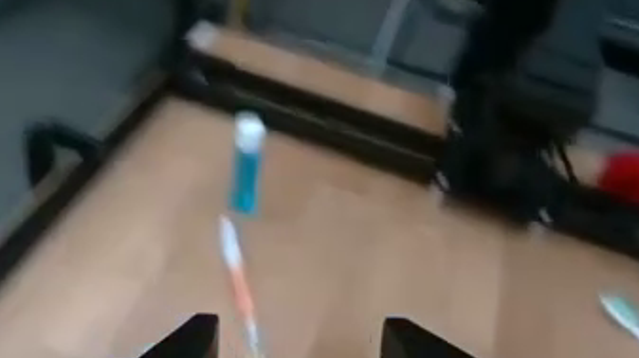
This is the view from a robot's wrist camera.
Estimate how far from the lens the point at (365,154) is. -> 68.0 centimeters
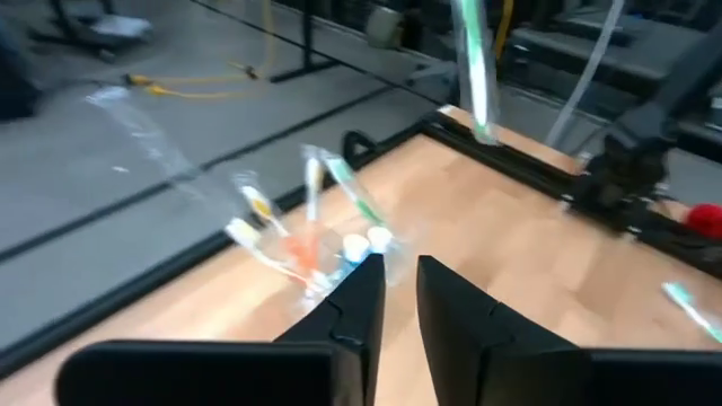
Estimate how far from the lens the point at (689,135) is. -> 81.2 centimeters
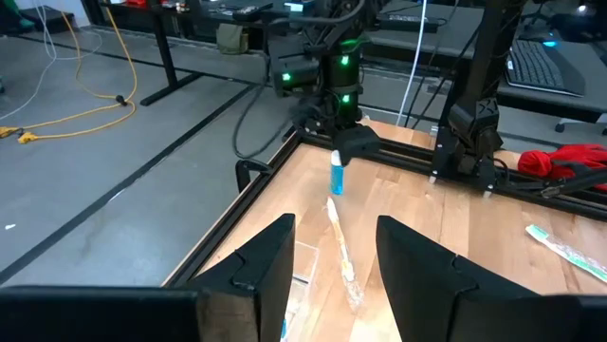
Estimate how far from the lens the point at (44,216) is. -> 167.1 centimeters
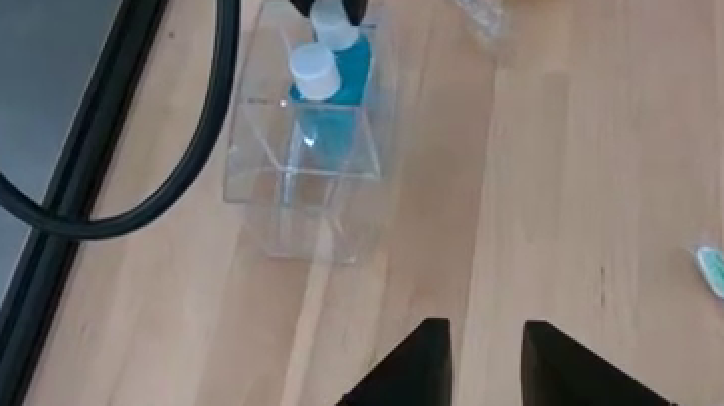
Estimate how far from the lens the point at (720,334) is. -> 33.1 centimeters
